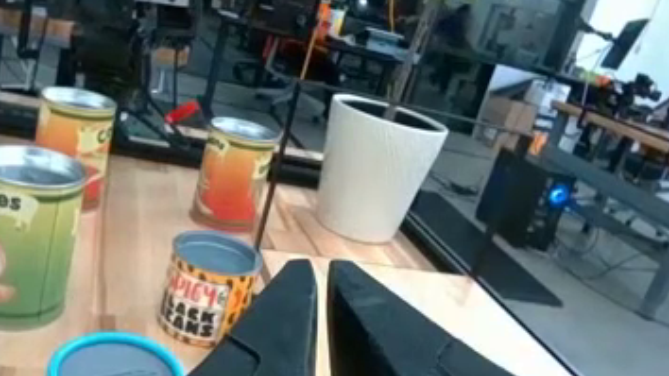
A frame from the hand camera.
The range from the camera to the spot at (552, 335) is 2.368 m.
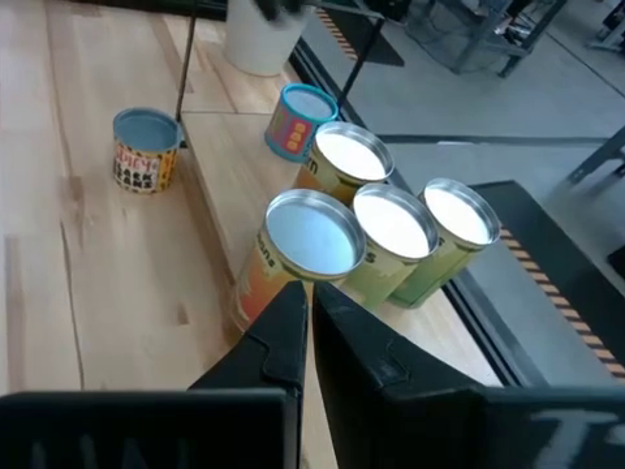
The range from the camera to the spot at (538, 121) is 3.139 m.
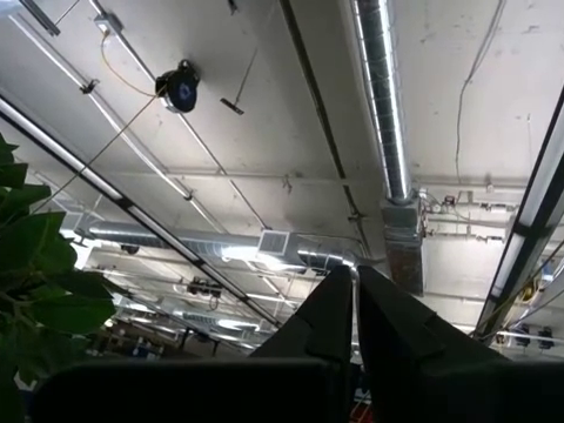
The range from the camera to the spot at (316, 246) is 4.145 m.
